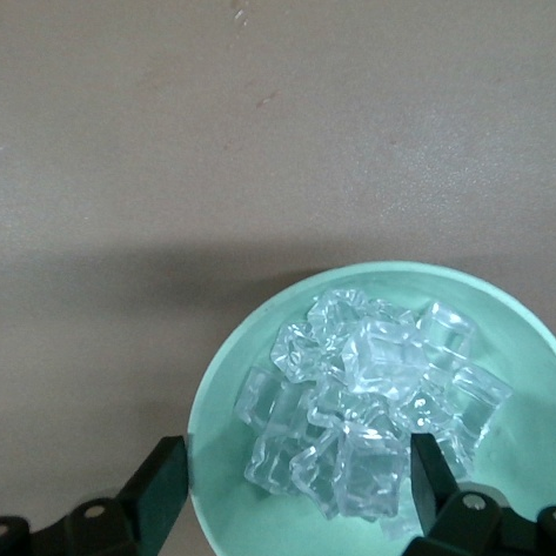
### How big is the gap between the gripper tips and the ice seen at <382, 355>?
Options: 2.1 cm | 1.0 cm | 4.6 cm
4.6 cm

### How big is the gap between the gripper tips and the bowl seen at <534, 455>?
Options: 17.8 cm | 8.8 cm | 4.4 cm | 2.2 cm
8.8 cm

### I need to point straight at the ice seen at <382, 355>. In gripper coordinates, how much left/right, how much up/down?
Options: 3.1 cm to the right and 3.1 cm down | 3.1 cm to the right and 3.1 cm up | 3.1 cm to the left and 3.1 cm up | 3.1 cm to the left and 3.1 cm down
3.1 cm to the right and 3.1 cm up

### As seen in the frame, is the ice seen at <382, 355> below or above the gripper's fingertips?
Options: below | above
above

